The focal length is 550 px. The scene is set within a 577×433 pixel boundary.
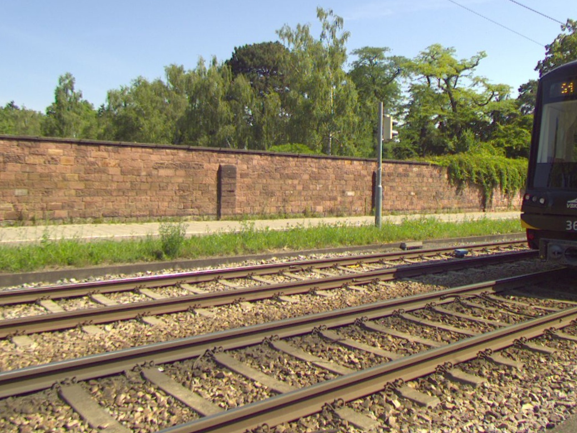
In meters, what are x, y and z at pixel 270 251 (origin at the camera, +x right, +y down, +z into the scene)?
(-0.34, 0.63, 10.26)

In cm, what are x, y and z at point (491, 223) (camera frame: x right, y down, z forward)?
(300, 10, 816)

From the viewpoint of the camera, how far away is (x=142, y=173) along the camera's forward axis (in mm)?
14866

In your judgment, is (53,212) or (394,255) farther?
(53,212)

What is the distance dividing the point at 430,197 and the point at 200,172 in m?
11.2

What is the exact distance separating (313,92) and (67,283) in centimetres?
3245

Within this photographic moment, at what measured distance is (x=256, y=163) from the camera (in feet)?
56.7

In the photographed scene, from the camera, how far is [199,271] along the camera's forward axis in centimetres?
839

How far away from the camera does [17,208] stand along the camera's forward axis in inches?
509

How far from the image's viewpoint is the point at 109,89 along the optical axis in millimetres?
66822

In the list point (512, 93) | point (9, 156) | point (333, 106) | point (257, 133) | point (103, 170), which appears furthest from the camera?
point (257, 133)

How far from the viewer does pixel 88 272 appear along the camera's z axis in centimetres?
810

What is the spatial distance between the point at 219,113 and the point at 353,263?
39.0 metres

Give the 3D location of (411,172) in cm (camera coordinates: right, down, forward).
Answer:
(497, -173, 2233)

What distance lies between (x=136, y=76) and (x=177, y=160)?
5170 cm

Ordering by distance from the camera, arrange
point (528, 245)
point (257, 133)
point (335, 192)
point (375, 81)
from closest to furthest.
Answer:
point (528, 245)
point (335, 192)
point (257, 133)
point (375, 81)

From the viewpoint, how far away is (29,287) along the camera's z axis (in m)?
7.23

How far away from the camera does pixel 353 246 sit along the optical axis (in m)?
11.7

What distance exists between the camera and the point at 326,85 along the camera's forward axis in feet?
131

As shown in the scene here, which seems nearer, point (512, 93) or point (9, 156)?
point (512, 93)

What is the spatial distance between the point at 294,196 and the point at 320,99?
69.7ft

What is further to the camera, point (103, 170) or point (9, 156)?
point (103, 170)

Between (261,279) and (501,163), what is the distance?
4.05 metres
